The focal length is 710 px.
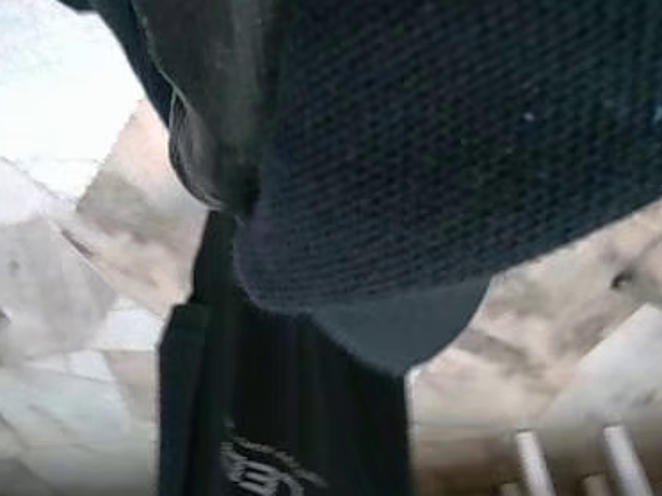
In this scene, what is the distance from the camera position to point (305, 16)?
76mm

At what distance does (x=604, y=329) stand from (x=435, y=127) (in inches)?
51.99

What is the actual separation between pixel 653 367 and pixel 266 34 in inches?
57.00

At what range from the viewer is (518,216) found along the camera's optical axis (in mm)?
78

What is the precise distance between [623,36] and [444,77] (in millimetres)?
17

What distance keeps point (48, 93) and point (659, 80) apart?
922 mm

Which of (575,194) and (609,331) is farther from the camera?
(609,331)

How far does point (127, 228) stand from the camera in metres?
1.041

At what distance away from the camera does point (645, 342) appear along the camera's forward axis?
1319mm

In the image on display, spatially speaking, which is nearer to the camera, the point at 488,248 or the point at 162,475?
the point at 488,248

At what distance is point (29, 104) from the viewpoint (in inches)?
35.09

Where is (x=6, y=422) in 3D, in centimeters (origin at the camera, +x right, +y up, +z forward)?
(-65.1, -34.9, 137.3)

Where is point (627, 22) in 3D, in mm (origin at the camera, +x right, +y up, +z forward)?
(28, 21, 67)

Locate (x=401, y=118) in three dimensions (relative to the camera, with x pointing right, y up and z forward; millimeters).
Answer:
(8, 14, 77)

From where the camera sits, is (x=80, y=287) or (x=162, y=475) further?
(x=80, y=287)

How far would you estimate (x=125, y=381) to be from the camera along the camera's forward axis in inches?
51.05

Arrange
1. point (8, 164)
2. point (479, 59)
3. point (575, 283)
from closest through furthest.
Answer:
point (479, 59) → point (8, 164) → point (575, 283)

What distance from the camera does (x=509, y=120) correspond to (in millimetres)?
74

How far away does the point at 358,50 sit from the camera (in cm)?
7.5

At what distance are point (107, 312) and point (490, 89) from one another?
3.826ft

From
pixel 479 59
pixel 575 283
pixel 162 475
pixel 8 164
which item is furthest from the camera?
pixel 575 283

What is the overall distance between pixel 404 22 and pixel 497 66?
0.010 meters

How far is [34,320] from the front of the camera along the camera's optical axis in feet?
3.852
